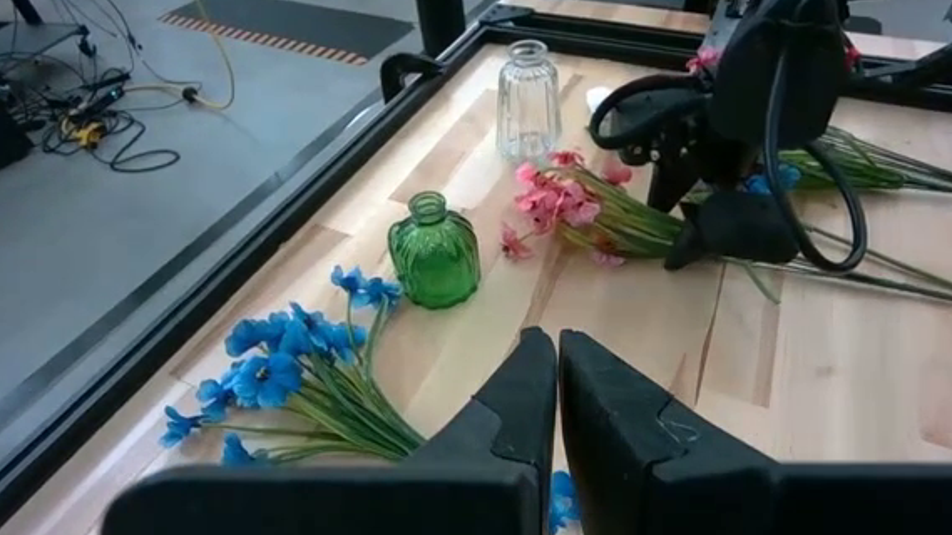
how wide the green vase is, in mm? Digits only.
63
